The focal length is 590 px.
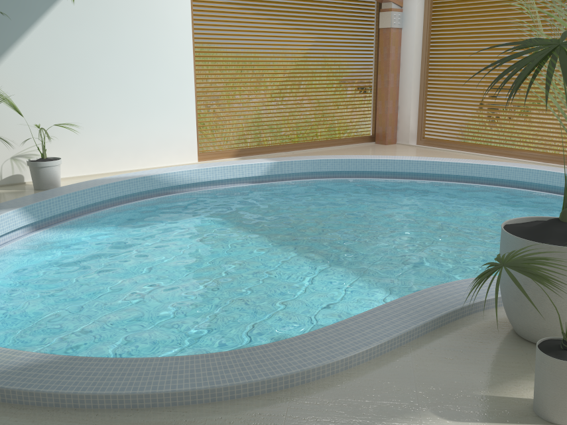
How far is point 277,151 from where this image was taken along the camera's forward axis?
34.7 ft

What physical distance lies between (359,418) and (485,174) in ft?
23.1

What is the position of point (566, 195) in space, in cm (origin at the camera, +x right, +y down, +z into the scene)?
(159, -9, 325)

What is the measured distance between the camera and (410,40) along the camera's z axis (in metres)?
11.1

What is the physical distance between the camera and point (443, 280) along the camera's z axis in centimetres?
508

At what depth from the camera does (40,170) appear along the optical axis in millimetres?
7460

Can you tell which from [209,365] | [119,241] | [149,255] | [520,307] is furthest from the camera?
[119,241]

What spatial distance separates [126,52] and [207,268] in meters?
4.37

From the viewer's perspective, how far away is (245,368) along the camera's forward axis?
296 cm

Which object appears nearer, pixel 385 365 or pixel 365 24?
pixel 385 365

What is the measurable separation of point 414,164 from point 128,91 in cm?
449

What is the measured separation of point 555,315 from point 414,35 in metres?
8.79

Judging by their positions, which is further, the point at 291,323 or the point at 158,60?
the point at 158,60

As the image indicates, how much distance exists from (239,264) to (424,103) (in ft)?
23.3

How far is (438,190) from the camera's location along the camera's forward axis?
8.66m

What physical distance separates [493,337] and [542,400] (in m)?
0.83

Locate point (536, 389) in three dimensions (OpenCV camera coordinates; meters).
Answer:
(1.16, 0.81, 2.65)

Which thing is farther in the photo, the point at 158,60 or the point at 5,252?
the point at 158,60

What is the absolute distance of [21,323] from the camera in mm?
4305

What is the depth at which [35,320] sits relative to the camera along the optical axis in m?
4.35

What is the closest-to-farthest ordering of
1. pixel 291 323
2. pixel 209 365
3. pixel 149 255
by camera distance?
pixel 209 365, pixel 291 323, pixel 149 255

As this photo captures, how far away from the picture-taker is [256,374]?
2.90 metres

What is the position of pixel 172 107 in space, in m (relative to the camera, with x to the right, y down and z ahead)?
(-1.68, -1.59, 9.01)
